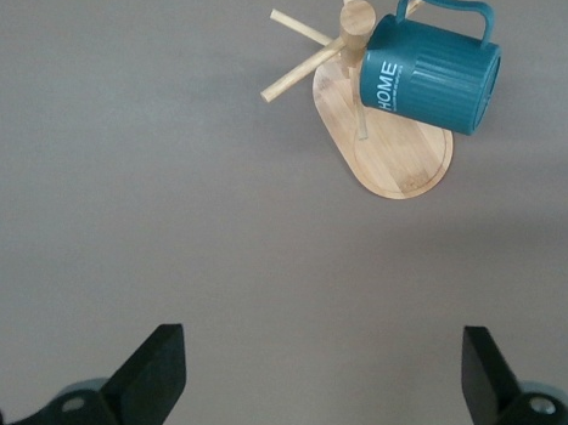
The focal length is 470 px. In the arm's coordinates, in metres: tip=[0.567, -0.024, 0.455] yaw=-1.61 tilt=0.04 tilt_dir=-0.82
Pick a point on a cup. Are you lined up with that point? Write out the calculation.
Cup: at (431, 81)
Where the gripper would land: (336, 202)
Offset right in the image ≈ 0.079 m
Offset up in the image ≈ 0.120 m
Image right, in the arm's axes = (cos(yaw), sin(yaw)) = (cos(-1.61), sin(-1.61)) = (-0.039, -0.999)
Image up, in the arm's axes = (-sin(yaw), cos(yaw)) = (0.999, -0.039)
Move = offset right × image right + offset up × image up = 0.079 × (-0.039, -0.999) + 0.120 × (0.999, -0.039) = (0.117, -0.084) m
New position = tip + move = (0.567, -0.024) + (0.117, -0.084) = (0.684, -0.108) m
Distance to move = √(0.117² + (-0.084)²) = 0.144 m
Lined up (within 0.02 m)? 0.144 ≥ 0.02, so no
